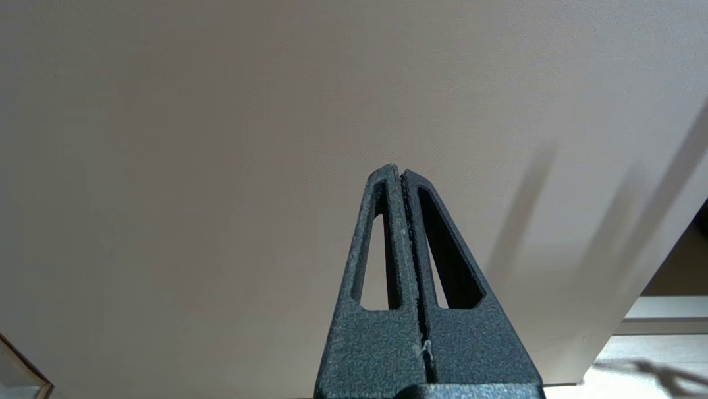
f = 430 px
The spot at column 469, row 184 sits 0.470 m from the camera.
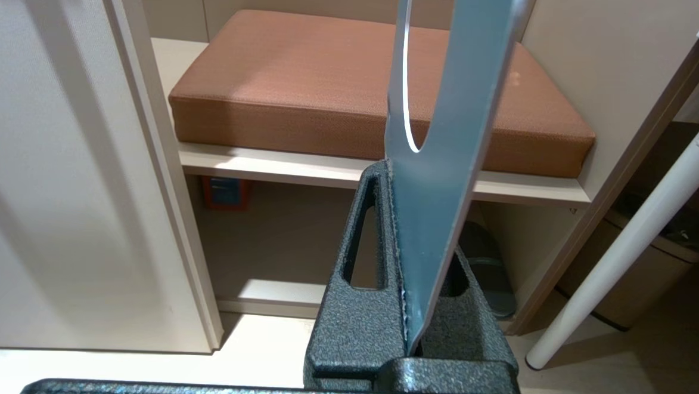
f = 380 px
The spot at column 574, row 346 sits 0.867 m from the camera.
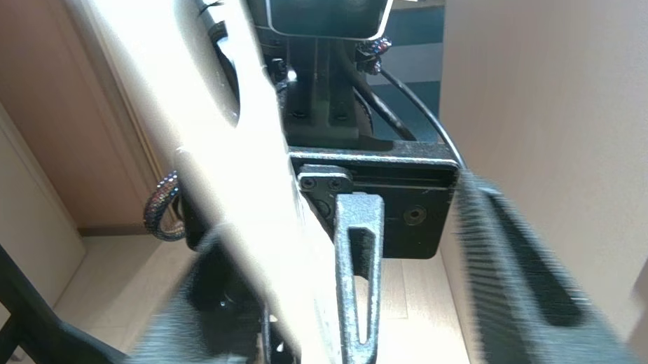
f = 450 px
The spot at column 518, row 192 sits 0.649 m from the camera.
